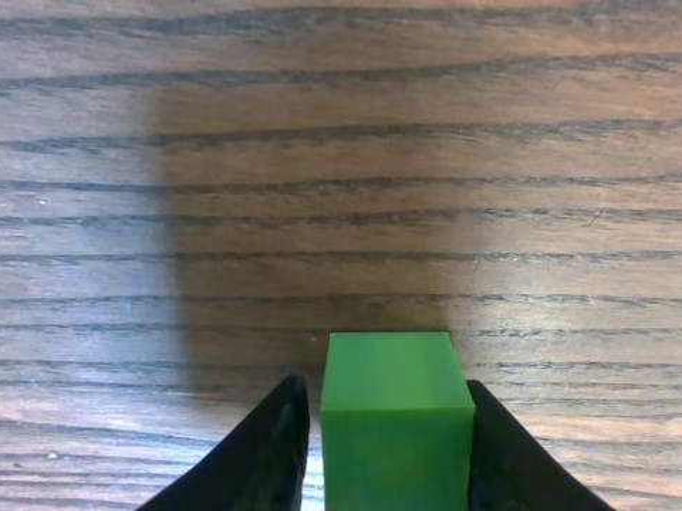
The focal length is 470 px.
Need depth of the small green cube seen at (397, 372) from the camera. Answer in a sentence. That's 8.3 cm.
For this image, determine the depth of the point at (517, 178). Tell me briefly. Around 9.2 cm.
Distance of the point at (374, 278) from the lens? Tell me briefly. Somewhere near 10.0 cm.
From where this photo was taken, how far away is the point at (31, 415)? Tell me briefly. Close to 11.4 cm.
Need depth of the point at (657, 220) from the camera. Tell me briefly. Depth: 9.4 cm.
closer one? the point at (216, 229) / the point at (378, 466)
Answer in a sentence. I'd say the point at (378, 466).
